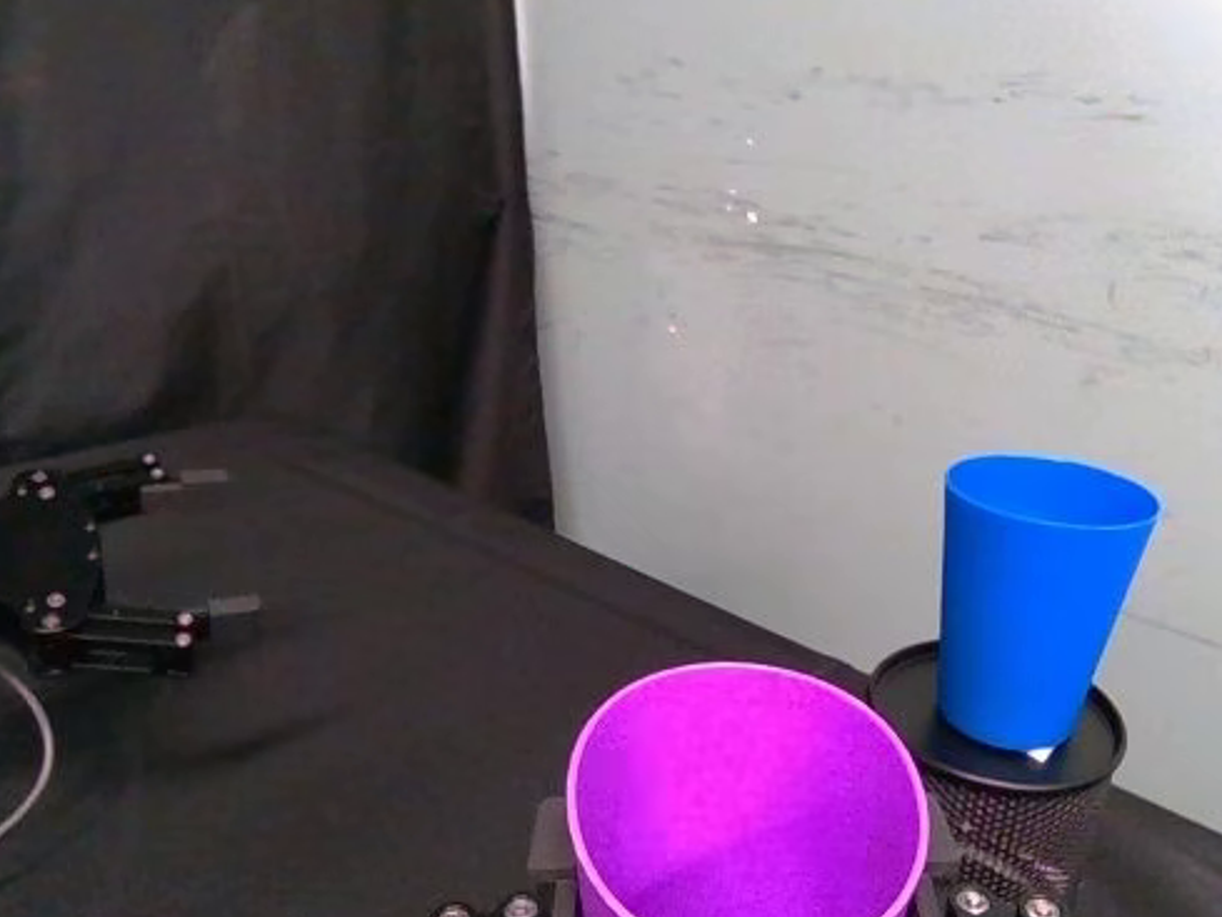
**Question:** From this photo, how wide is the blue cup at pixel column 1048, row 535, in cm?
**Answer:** 5.1

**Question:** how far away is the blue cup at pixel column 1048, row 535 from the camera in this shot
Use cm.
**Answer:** 27.8

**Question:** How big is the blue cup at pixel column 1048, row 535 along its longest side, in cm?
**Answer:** 9.8

